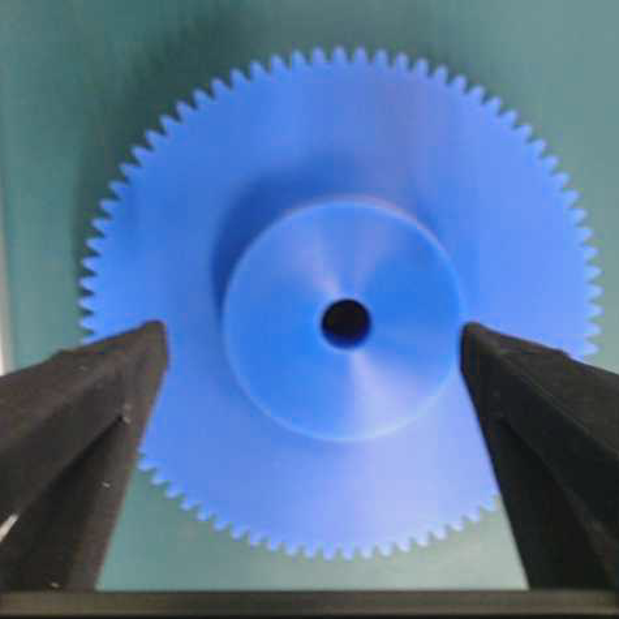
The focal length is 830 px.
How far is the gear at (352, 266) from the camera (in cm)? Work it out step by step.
Real span ≈ 12.0 cm
Opposite edges: (195, 508), (467, 90)
Span in pixels = √((467 − 195)² + (508 − 90)²) = 499 px
Distance = focal length × real span / span in pixels = 830 × 12.0 / 499 = 20.0 cm
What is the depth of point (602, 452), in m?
0.10
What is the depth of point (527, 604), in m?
0.08
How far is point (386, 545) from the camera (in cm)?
20.9
